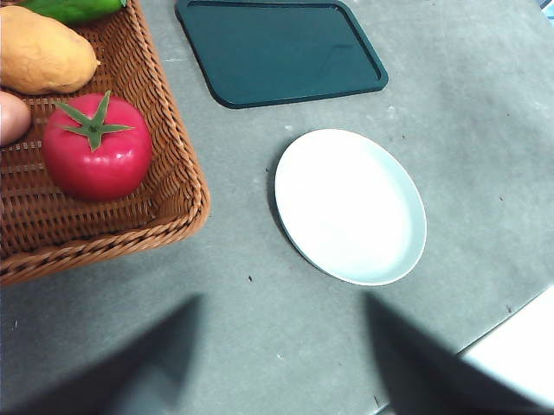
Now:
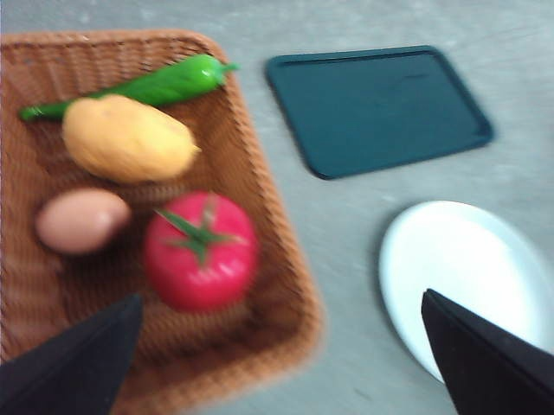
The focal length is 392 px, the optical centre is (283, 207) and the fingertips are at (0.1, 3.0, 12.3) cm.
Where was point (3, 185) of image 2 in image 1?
out of view
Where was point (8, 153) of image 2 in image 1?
out of view
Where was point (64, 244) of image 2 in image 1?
out of view
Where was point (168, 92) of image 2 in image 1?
[71, 10]
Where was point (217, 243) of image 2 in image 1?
[110, 133]
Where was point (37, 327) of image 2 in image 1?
out of view
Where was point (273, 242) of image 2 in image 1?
[170, 144]
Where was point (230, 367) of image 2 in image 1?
[123, 236]
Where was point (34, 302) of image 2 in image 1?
out of view
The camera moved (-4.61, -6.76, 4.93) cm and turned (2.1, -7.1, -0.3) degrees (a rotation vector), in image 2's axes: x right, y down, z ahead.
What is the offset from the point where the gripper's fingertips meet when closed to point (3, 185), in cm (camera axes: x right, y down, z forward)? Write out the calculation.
In image 1: out of view, so can't triangulate
Depth by eye ~ 26.2 cm
Right of the camera = (x - centre x) * depth / focal length = (3 - 283) * 26.2 / 392 = -18.7 cm
Down from the camera = (y - centre y) * depth / focal length = (185 - 207) * 26.2 / 392 = -1.5 cm
Offset = (right, down, depth) - fingertips = (-18.7, -1.5, 26.2) - (0.1, 3.0, 12.3) = (-18.8, -4.5, 13.9) cm
Between the fingers? no
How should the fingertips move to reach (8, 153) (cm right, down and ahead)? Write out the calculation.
In image 1: out of view, so can't triangulate
Depth by eye ~ 27.9 cm
Right of the camera = (x - centre x) * depth / focal length = (8 - 283) * 27.9 / 392 = -19.6 cm
Down from the camera = (y - centre y) * depth / focal length = (153 - 207) * 27.9 / 392 = -3.8 cm
Offset = (right, down, depth) - fingertips = (-19.6, -3.8, 27.9) - (0.1, 3.0, 12.3) = (-19.7, -6.8, 15.6) cm
Between the fingers? no
